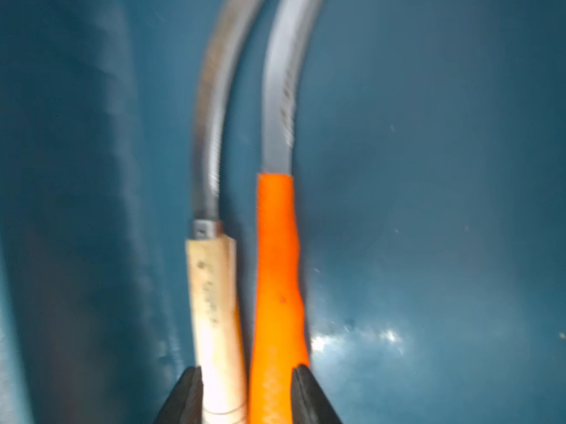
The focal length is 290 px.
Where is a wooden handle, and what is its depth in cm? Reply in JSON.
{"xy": [212, 253], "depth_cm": 13.4}
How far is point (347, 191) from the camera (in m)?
0.13
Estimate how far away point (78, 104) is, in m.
0.14
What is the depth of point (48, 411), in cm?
10.9
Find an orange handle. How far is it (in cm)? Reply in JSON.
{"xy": [280, 349], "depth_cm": 12.8}
